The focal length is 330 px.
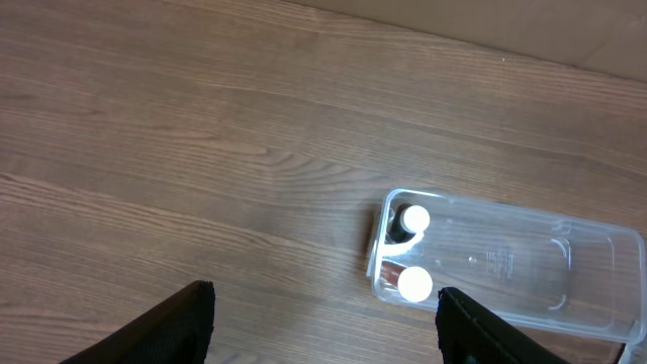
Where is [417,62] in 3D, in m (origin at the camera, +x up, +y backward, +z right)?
(0.199, -0.538, 0.150)

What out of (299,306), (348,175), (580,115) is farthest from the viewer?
(580,115)

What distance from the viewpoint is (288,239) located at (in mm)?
470

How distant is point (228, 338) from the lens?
440mm

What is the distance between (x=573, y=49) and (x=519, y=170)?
0.702ft

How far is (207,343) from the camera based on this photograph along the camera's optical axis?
9.3cm

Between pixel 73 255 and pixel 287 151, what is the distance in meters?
0.33

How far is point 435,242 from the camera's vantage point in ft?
1.58

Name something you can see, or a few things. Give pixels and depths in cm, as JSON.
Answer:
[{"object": "container", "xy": [505, 273], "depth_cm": 47.8}, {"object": "bottles", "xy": [413, 285], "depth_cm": 33.0}]

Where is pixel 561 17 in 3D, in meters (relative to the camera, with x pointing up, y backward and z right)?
(0.237, -0.466, 0.339)

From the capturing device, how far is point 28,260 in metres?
0.44

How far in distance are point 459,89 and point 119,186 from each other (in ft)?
1.78

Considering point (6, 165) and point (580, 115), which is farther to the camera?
point (580, 115)

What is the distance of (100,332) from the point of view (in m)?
0.43

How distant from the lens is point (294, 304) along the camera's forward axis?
45.3 cm

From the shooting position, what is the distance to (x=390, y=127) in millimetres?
512

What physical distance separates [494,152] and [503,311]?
23.9cm

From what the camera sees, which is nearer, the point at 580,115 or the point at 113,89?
the point at 113,89
